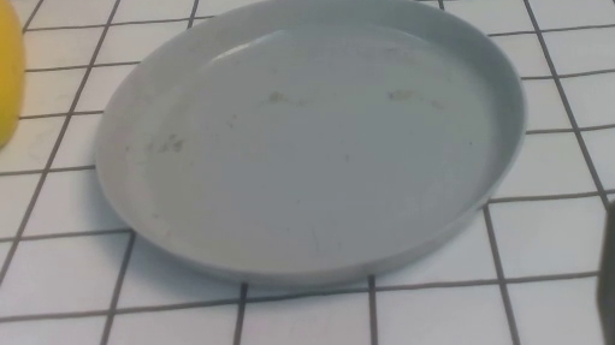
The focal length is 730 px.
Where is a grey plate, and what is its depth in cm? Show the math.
Position in the image: (312, 134)
Endpoints: (95, 140), (521, 140)
Size in pixels = 521 - 95 = 426 px
Real size ≈ 18.5 cm
Depth = focal length · real size / size in pixels = 730 · 18.5 / 426 = 31.7 cm
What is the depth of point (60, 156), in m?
0.336
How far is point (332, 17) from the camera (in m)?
0.397
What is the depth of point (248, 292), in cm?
27.1
